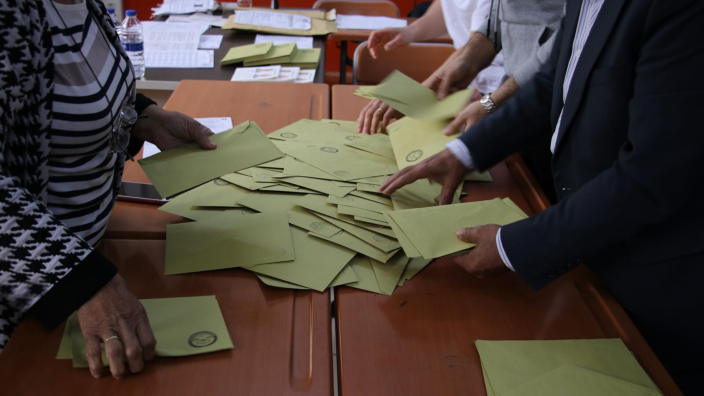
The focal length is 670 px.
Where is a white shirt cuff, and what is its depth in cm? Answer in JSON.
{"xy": [502, 252], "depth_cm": 100.3}
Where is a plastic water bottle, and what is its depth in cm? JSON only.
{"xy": [134, 41], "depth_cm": 198.4}
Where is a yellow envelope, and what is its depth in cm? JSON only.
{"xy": [209, 162], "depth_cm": 117.8}
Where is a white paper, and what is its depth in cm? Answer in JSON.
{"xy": [207, 122], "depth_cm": 152.6}
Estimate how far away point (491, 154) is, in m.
1.276
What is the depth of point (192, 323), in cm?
92.5
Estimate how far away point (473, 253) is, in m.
1.029
